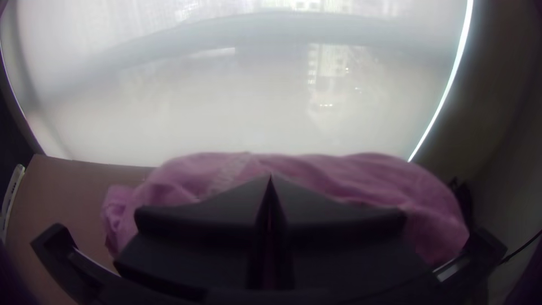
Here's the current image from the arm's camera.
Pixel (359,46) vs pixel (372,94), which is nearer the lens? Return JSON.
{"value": "pixel (359,46)"}

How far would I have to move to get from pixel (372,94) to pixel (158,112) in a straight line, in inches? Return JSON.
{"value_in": 18.3}

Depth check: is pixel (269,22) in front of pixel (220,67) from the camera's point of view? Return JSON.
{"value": true}

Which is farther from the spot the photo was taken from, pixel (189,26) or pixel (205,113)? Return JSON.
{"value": "pixel (205,113)"}

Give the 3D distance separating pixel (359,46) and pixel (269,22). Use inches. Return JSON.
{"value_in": 6.3}

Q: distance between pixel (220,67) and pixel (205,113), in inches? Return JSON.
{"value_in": 4.3}

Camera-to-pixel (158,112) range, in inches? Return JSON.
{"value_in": 15.2}

